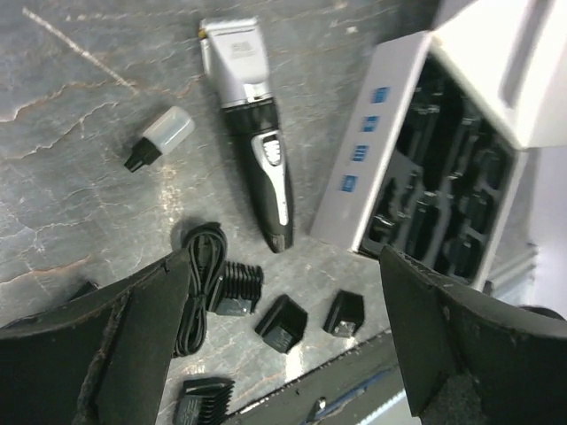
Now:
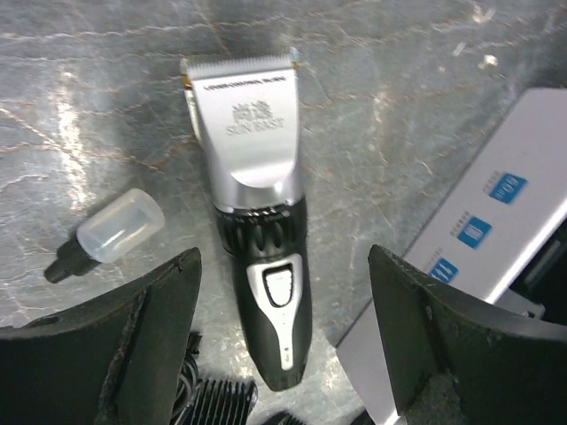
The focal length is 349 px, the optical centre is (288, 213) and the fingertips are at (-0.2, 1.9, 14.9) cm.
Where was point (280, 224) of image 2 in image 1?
[268, 106]
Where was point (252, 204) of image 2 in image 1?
[251, 96]
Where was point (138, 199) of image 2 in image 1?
[178, 112]
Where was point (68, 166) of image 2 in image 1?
[130, 96]
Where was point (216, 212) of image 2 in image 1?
[226, 113]
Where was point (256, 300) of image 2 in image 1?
[259, 162]
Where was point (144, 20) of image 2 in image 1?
[169, 7]
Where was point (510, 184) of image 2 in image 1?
[382, 92]
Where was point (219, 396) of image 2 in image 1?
[239, 275]
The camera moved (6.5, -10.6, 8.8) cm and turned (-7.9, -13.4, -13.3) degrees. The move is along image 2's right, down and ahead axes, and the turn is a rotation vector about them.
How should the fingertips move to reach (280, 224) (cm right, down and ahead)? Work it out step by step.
Match in image 1: (268, 106)
Lens distortion: small
With the camera's turn undone = (268, 106) rotated by (7.9, 13.4, 13.3) degrees = (384, 56)
Disparity in y = 56 - 224 = -168 px
Pixels from centre = 56 - 213 = -157 px
Depth = (focal length * move down - pixels from centre * move ahead) / disparity = (349 * (-10.6) - (-157) * 8.8) / (-168) = (-3699.4 - (-1381.6)) / (-168) = -2317.8 / (-168) = 13.8 cm
Right of the camera = (x - centre x) * depth / focal length = (280 - 288) * 13.8 / 349 = -0.3 cm
Down from the camera = (y - centre y) * depth / focal length = (224 - 213) * 13.8 / 349 = 0.4 cm
Offset = (right, down, depth) - fingertips = (-0.3, 0.4, 13.8) - (-0.2, 1.9, 14.9) = (-0.1, -1.5, -1.1) cm
Between the fingers? maybe
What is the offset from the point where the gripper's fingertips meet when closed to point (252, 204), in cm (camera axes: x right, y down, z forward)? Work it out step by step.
Match in image 1: (251, 96)
Lens distortion: small
With the camera's turn undone = (251, 96) rotated by (7.9, 13.4, 13.3) degrees = (369, 42)
Disparity in y = 42 - 204 = -162 px
Pixels from centre = 42 - 213 = -171 px
Depth = (focal length * move down - pixels from centre * move ahead) / disparity = (349 * (-10.6) - (-171) * 8.8) / (-162) = (-3699.4 - (-1504.8)) / (-162) = -2194.6 / (-162) = 13.5 cm
Right of the camera = (x - centre x) * depth / focal length = (252 - 288) * 13.5 / 349 = -1.4 cm
Down from the camera = (y - centre y) * depth / focal length = (204 - 213) * 13.5 / 349 = -0.3 cm
Offset = (right, down, depth) - fingertips = (-1.4, -0.3, 13.5) - (-0.2, 1.9, 14.9) = (-1.2, -2.2, -1.4) cm
Between the fingers? no
